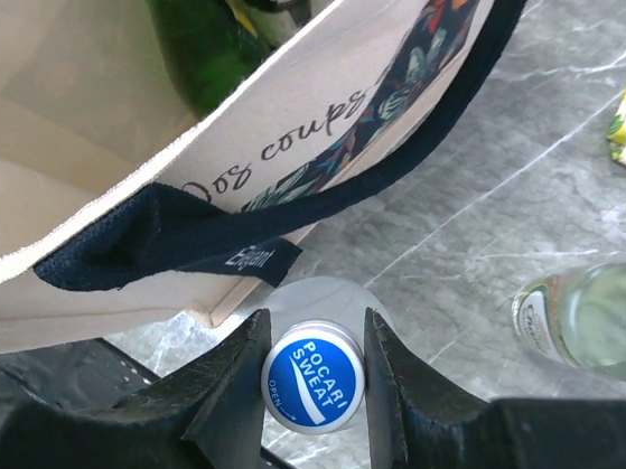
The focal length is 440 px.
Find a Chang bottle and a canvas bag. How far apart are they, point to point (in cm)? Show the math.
Chang bottle: at (606, 319), depth ≈ 21.2 cm
Canvas bag: at (83, 252), depth ≈ 10.8 cm
Gap across the image ≈ 19.6 cm
Depth gap = 21.2 - 10.8 = 10.4 cm
Total distance = sqrt(gap across the image^2 + depth gap^2) = sqrt(19.6^2 + 10.4^2) = 22.2 cm
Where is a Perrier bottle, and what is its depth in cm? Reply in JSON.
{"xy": [213, 47], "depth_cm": 23.8}
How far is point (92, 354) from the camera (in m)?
0.356
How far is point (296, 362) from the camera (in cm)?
12.3
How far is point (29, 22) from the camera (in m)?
0.211
